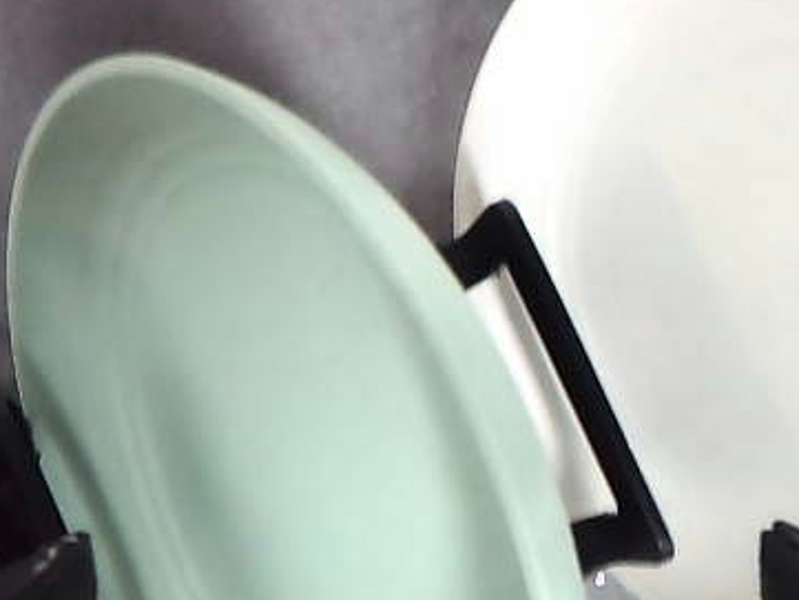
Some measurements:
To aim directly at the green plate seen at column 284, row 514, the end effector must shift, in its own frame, down.
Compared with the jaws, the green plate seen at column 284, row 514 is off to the left.
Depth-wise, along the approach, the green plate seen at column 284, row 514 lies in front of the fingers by 0.102 m.
